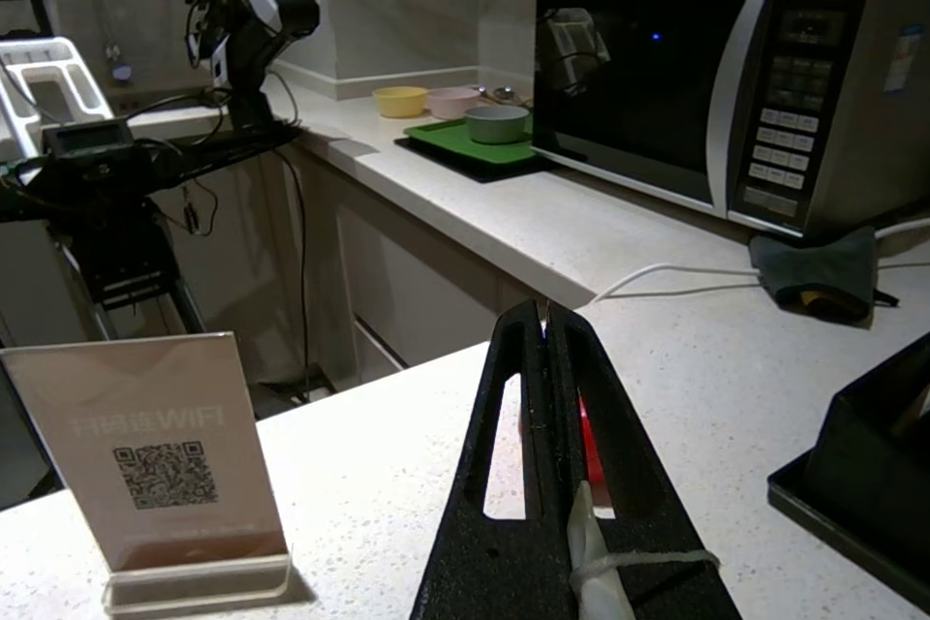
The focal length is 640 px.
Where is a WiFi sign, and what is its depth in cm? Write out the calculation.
Pixel: (153, 465)
Endpoints: (71, 495), (261, 446)
Size in the image = √((261 − 71)² + (495 − 446)²) = 196 px
Real size ≈ 10.0 cm
Depth = focal length × real size ÷ size in the image = 640 × 10.0 ÷ 196 = 32.7 cm
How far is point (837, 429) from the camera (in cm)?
36.0
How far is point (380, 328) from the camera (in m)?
1.350
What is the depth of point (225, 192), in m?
1.609
